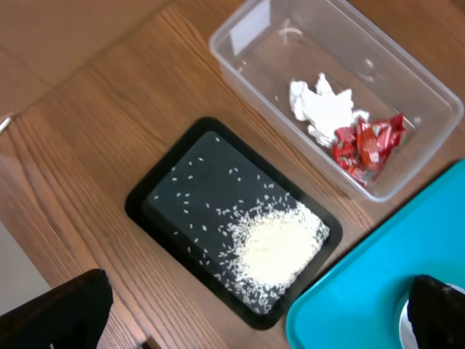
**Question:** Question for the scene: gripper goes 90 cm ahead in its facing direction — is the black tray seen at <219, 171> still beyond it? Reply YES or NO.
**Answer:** NO.

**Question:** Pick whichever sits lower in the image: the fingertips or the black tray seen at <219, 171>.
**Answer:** The fingertips.

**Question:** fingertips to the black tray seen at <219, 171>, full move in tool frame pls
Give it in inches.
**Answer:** Left: 2.5 in, down: 5.4 in and forward: 14.5 in.

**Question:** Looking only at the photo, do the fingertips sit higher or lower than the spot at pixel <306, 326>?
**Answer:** Higher.

